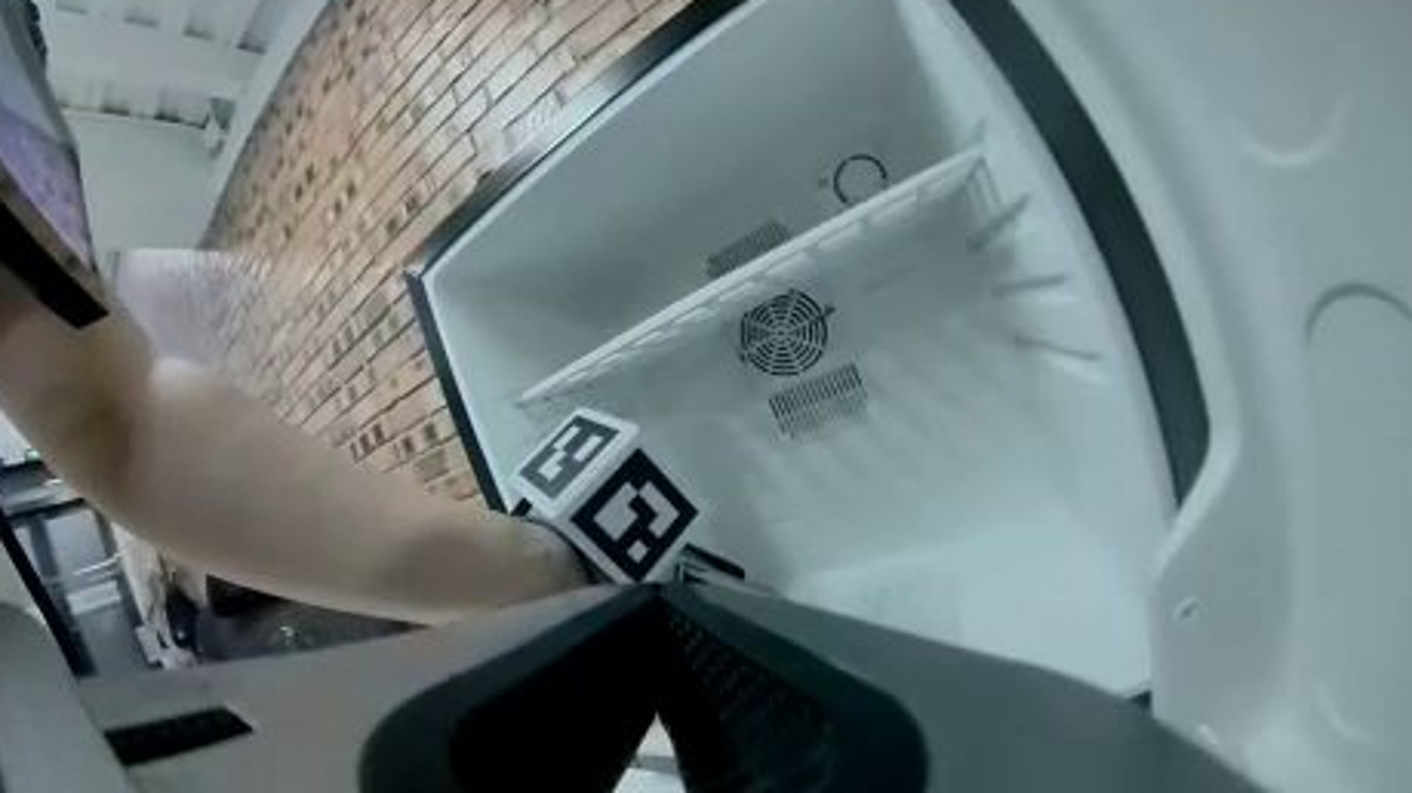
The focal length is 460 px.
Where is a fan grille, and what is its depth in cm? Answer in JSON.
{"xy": [782, 336], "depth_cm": 39.6}
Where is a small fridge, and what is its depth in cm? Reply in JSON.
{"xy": [1084, 364], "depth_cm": 18.3}
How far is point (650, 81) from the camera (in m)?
0.228
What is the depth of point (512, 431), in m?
0.339
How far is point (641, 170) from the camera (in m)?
0.307
